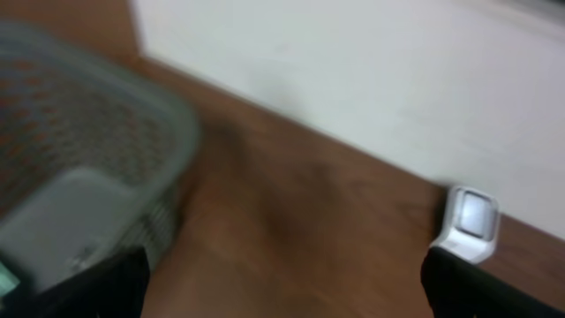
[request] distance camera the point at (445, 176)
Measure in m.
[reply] I'd estimate 0.637 m.
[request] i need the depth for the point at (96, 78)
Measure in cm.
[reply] Roughly 31.6 cm.
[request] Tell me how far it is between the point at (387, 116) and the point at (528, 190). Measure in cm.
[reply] Straight line: 32.3 cm.
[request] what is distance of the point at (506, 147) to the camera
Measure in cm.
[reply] Around 52.8 cm.
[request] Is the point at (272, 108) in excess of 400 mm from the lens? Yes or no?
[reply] yes
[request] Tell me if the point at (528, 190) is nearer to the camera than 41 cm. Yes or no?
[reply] no
